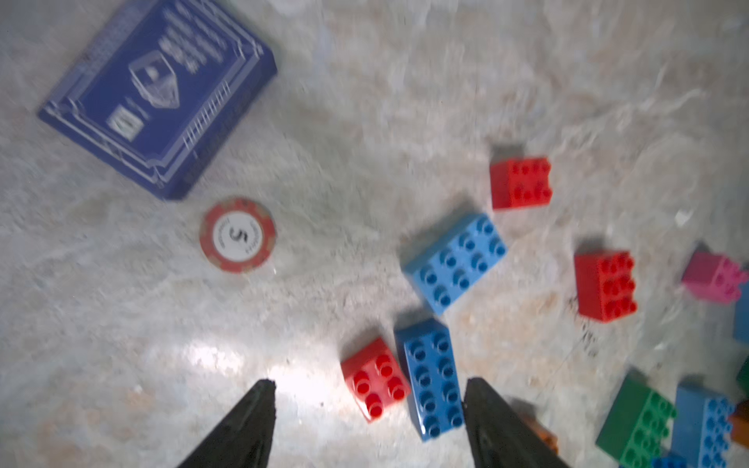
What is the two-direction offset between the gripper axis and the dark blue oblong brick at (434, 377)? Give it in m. 0.042 m to the right / 0.063 m down
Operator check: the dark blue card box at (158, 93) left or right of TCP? left
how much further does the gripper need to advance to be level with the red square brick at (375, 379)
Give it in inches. 1.7 in
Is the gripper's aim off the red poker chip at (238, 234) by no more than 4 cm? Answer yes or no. no
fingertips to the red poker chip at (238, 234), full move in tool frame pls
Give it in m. 0.076 m to the left / 0.022 m up / 0.074 m forward
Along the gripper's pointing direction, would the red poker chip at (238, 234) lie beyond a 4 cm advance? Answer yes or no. yes
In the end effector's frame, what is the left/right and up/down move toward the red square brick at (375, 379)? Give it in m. 0.003 m to the right / 0.053 m down
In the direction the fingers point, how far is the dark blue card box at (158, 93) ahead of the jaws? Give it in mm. 78 mm
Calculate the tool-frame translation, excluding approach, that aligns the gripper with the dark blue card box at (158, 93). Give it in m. 0.100 m to the left / 0.090 m up
